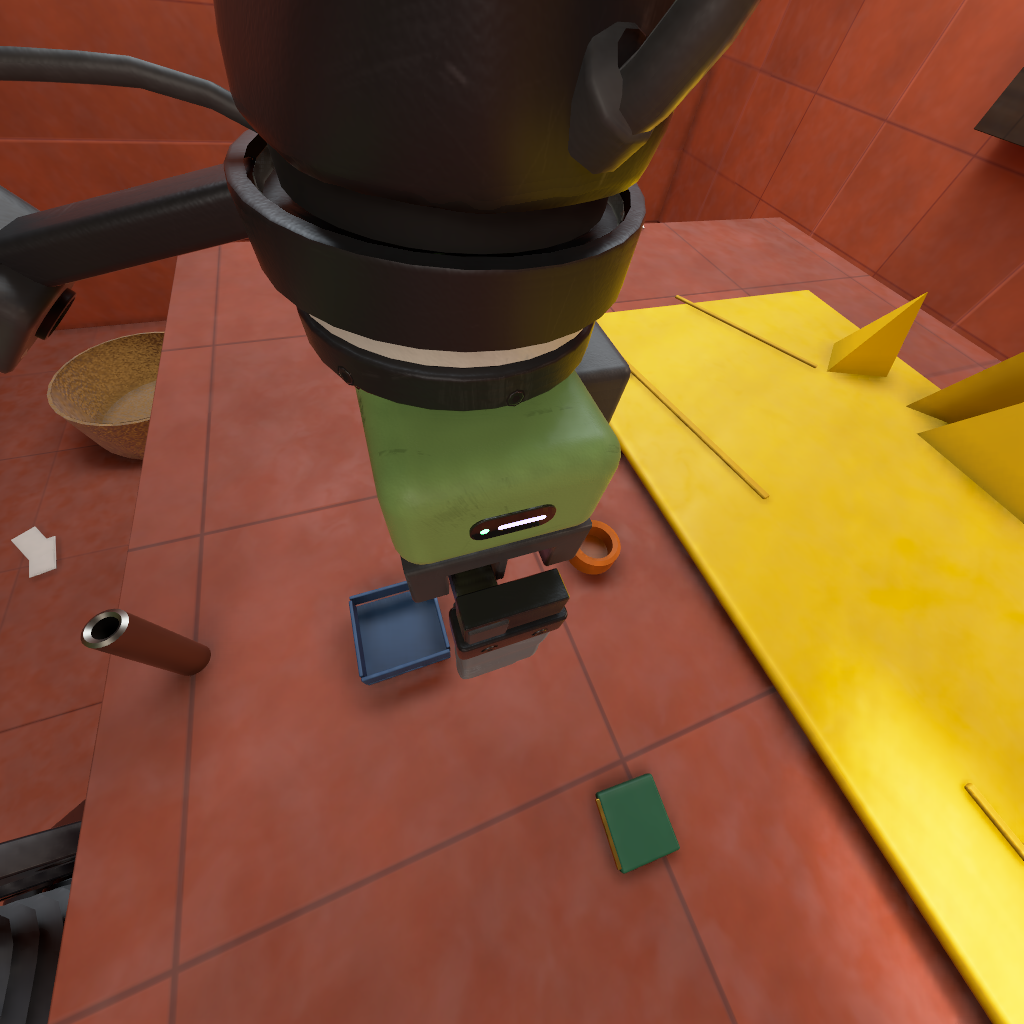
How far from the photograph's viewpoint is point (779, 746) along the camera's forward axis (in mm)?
315

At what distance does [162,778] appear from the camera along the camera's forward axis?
0.266m

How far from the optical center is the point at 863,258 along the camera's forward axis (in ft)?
4.302

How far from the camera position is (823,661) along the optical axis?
339mm

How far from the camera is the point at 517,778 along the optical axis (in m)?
0.286

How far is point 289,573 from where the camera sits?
0.353m

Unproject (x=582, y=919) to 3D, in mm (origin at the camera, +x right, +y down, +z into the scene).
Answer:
(46, 265, 249)

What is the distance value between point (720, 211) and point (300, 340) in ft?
6.833

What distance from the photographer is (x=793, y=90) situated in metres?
1.385

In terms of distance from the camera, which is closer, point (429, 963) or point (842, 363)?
point (429, 963)

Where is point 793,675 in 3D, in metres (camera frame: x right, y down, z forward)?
(0.243, 0.141, 0.330)

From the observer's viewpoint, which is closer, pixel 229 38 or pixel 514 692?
pixel 229 38

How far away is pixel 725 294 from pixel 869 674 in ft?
2.242

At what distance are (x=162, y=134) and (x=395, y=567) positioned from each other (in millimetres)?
1926

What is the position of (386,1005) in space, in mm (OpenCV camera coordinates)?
(-73, 286, 222)

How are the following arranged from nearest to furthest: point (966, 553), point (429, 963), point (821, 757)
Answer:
point (429, 963)
point (821, 757)
point (966, 553)

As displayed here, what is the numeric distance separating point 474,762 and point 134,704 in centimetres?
25.9

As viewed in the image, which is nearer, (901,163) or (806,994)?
(806,994)

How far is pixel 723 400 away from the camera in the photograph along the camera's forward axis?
20.62 inches

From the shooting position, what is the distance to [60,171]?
1275 mm

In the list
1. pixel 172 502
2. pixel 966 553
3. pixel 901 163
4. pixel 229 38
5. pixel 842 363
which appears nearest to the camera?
pixel 229 38

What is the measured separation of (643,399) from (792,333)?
35.2 cm

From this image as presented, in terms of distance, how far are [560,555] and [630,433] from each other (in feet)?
1.315
